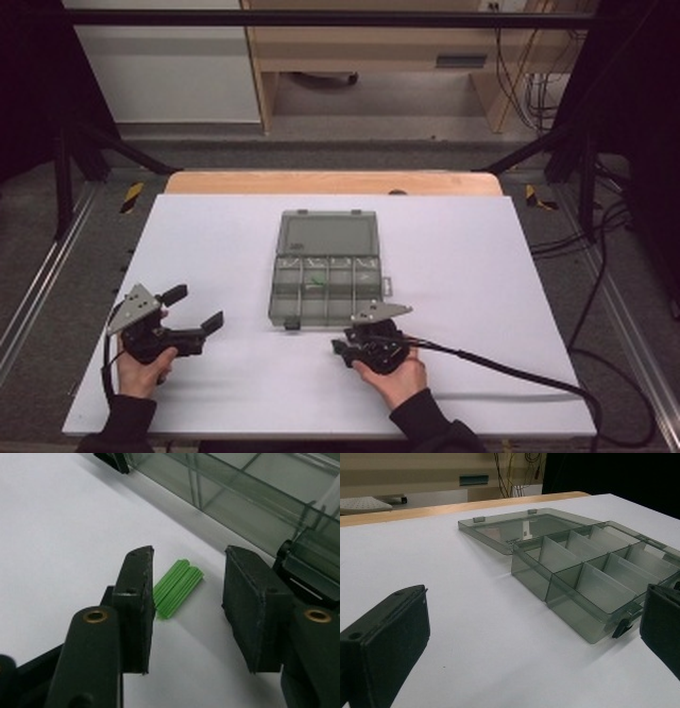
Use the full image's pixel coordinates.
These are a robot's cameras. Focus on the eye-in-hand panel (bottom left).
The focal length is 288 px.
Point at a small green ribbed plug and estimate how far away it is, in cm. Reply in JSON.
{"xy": [177, 591], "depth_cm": 11.8}
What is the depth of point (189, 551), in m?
0.130
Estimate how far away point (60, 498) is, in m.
0.159
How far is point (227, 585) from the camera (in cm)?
9.6
